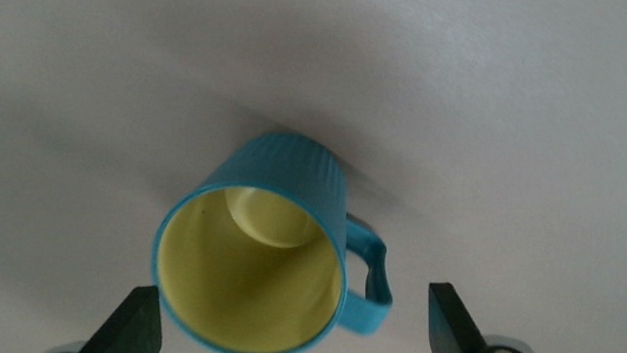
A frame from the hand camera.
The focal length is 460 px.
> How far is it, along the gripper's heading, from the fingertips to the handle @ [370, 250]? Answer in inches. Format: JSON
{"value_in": 4.1}
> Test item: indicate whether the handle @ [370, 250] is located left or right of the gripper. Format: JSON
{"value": "right"}
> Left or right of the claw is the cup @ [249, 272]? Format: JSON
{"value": "left"}
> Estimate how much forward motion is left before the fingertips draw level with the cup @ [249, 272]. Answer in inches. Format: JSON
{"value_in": 3.4}
